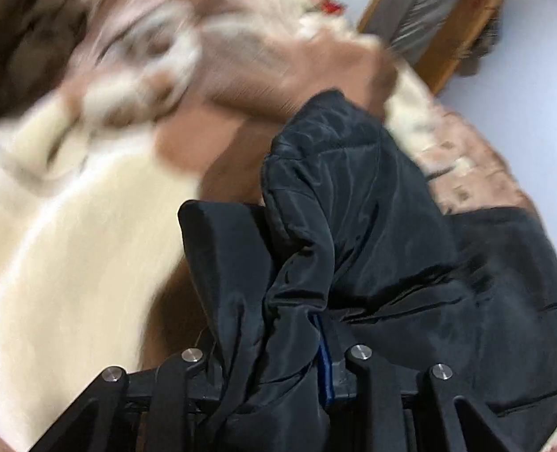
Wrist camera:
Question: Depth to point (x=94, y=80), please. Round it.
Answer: About 20 cm

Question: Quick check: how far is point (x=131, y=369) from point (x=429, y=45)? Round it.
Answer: About 323 cm

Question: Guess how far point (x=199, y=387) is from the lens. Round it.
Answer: About 7 cm

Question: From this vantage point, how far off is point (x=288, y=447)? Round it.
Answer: About 6 cm

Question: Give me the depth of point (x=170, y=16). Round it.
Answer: About 24 cm

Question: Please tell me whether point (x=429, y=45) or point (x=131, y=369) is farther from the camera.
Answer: Point (x=429, y=45)

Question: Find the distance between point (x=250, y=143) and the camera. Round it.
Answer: About 29 cm

